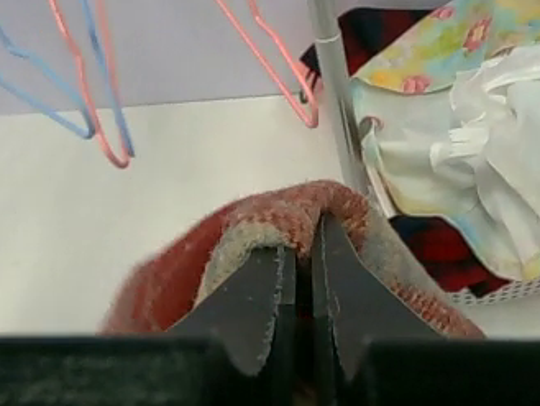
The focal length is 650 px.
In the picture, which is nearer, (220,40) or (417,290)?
(417,290)

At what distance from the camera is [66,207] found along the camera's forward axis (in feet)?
2.683

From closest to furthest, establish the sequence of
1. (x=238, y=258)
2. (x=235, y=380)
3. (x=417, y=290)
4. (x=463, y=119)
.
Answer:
(x=235, y=380) → (x=238, y=258) → (x=417, y=290) → (x=463, y=119)

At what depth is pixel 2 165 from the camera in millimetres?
893

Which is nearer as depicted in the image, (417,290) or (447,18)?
(417,290)

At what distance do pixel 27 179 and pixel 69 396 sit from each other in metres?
0.888

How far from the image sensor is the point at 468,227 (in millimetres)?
538

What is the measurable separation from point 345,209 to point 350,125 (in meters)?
0.469

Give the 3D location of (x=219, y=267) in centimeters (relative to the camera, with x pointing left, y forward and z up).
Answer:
(0.9, 12.2, -1.2)

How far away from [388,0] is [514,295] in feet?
1.227

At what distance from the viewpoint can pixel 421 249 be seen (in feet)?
1.774

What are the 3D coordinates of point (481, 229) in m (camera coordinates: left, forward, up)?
(-0.178, 0.533, -0.022)

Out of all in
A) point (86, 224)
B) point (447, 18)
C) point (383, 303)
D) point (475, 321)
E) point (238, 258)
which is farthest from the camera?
point (86, 224)

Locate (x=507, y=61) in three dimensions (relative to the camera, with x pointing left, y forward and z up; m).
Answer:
(-0.209, 0.542, 0.123)

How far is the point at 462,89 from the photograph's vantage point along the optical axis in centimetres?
55.8

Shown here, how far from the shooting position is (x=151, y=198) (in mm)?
802

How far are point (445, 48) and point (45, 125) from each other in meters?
0.577

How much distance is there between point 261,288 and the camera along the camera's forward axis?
9.8 cm

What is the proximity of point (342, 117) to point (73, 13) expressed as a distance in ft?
1.385

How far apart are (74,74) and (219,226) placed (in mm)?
826

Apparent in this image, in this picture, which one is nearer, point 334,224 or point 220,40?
point 334,224

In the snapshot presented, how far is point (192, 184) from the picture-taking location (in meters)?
0.804

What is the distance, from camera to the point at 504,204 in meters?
0.506
